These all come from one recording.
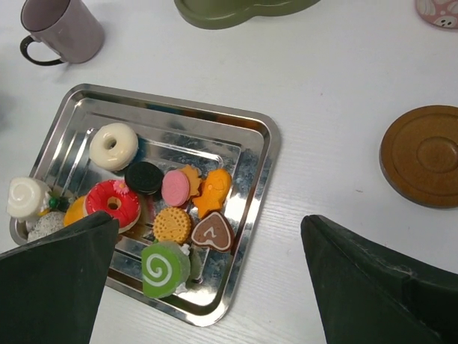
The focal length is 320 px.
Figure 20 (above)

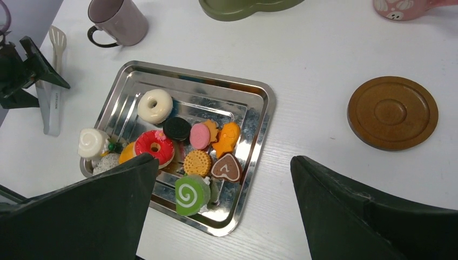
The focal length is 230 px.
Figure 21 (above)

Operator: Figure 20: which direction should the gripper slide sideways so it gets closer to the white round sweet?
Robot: left
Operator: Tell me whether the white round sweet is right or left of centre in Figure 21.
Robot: left
